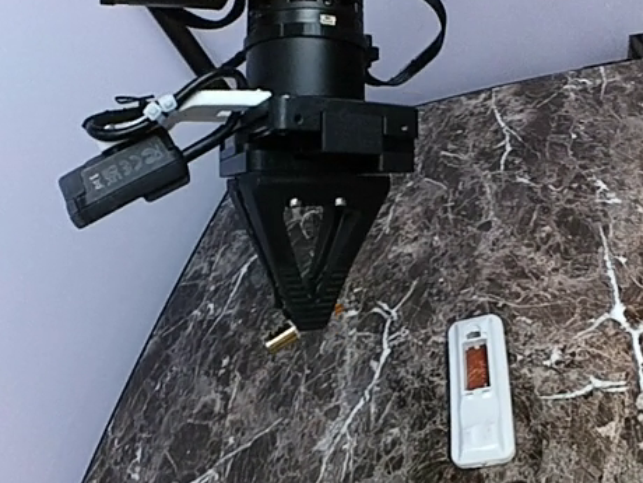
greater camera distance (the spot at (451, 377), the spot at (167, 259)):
the spot at (167, 259)
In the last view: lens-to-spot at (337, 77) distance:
198 mm
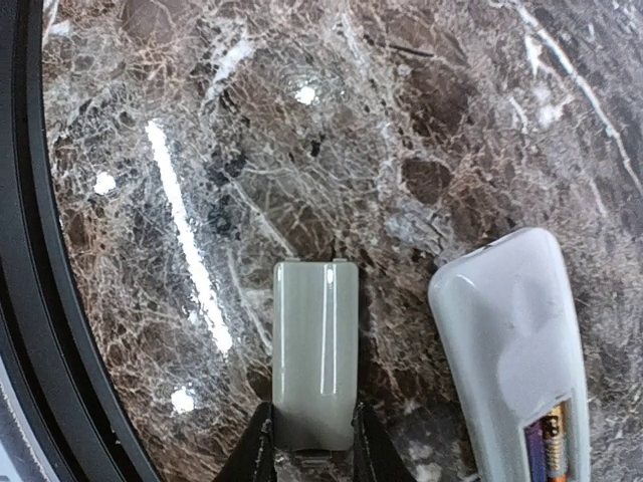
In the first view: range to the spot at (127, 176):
177 mm
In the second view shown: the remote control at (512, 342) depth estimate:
87 mm
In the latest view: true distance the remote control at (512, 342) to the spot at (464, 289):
23 mm
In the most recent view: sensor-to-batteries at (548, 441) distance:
89 mm
